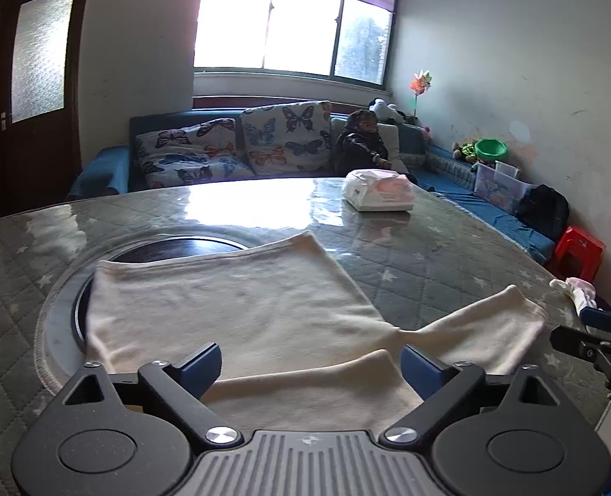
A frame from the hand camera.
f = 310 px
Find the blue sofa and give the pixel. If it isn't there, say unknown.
(102, 170)
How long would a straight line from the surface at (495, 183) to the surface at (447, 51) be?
approximately 1.4 metres
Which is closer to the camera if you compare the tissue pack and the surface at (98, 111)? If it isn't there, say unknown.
the tissue pack
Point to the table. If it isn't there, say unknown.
(434, 246)
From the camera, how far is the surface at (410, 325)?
approximately 0.3 metres
